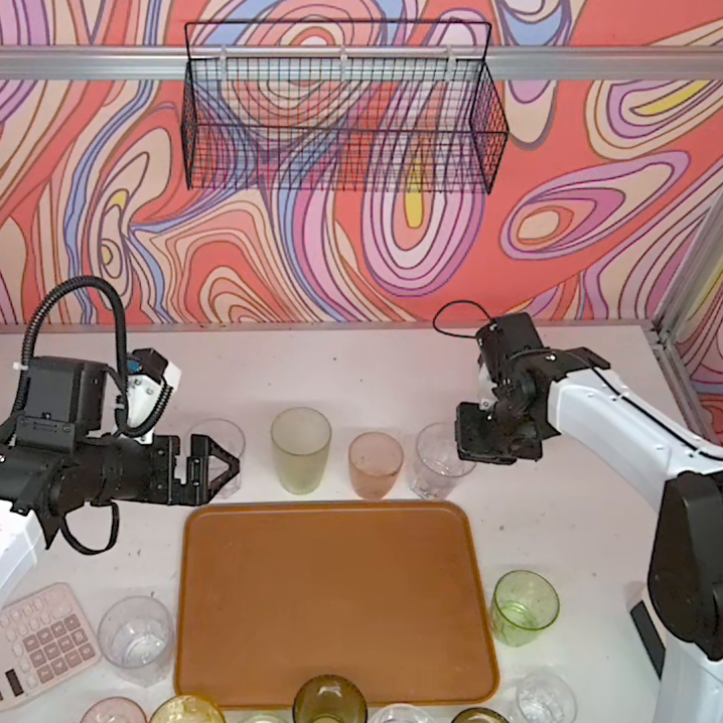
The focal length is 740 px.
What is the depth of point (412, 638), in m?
0.90
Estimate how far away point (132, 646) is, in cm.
88.9
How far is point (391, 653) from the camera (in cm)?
88.6
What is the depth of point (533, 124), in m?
1.00
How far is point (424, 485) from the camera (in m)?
1.00
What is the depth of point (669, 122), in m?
1.00
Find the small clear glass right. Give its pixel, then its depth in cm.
(546, 706), 83.4 cm
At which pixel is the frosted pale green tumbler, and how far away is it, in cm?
(303, 434), 96.6 cm
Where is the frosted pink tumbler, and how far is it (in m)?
(375, 458), 1.018 m
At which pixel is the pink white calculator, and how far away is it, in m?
(43, 638), 0.881 m
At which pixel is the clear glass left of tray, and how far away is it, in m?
(135, 635), 0.896 m
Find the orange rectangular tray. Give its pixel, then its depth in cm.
(273, 599), 92.4 cm
